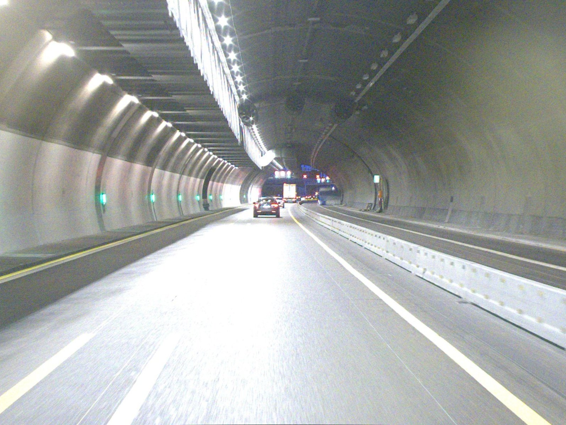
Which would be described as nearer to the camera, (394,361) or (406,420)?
(406,420)

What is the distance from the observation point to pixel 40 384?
9911 mm

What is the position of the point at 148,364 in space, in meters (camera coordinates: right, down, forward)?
(-1.24, 1.39, 11.14)

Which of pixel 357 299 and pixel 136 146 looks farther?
pixel 136 146

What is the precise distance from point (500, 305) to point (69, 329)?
5.50 metres

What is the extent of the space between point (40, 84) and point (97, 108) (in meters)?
9.47

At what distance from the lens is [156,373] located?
10470 mm

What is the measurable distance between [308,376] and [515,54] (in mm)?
30279

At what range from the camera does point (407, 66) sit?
5415cm

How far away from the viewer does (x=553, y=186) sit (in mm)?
45237

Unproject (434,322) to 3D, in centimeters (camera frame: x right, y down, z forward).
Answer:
(185, 133, 1486)

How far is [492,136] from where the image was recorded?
177ft

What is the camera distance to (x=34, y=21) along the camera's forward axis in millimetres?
24768

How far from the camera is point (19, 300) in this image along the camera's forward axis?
17.7 meters

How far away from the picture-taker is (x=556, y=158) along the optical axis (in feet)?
144

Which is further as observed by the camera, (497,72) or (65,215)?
(497,72)

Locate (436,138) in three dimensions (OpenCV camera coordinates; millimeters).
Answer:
(8812, -4227, 69493)

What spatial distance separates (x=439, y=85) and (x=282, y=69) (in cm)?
1072

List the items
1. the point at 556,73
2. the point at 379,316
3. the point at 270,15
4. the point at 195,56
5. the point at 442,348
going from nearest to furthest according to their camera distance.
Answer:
the point at 442,348 < the point at 379,316 < the point at 195,56 < the point at 556,73 < the point at 270,15

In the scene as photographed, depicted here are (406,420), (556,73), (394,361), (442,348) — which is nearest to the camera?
(406,420)

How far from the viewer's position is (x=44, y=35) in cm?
2619

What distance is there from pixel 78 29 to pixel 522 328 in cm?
1512

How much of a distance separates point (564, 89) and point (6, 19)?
2044 centimetres
